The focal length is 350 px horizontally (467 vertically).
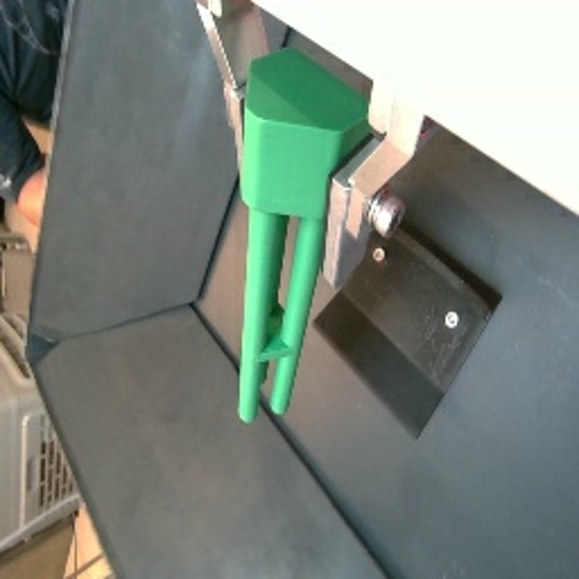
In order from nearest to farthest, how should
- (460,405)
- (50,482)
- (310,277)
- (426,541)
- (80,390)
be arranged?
(310,277) < (460,405) < (426,541) < (80,390) < (50,482)

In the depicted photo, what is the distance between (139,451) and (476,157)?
1.383 feet

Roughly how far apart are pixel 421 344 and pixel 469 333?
1.55 inches

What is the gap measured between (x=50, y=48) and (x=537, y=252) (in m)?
0.87

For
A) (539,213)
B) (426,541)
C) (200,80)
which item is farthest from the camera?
(200,80)

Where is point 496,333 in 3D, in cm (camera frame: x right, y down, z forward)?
(17.3, 2.7, 28.4)

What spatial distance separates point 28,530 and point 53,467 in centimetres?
14.0

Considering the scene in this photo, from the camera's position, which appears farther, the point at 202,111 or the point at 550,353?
the point at 202,111

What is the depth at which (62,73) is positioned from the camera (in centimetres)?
38.3

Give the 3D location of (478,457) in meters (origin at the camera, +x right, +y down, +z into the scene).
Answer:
(0.166, 0.107, 0.297)

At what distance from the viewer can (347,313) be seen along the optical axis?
344mm

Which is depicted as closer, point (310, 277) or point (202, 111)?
point (310, 277)

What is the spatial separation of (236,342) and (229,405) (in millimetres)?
61

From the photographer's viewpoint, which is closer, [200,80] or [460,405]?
[460,405]

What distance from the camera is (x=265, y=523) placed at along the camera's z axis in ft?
1.22

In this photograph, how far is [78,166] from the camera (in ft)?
1.37

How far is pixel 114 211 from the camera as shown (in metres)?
0.44

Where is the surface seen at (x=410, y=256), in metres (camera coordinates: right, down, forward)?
(0.113, -0.022, 0.313)

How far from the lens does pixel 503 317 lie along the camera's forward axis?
0.921 feet

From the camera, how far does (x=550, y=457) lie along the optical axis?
0.877 feet

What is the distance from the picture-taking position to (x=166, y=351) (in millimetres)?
471

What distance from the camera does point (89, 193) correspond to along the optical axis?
429 mm

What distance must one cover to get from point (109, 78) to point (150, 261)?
167mm
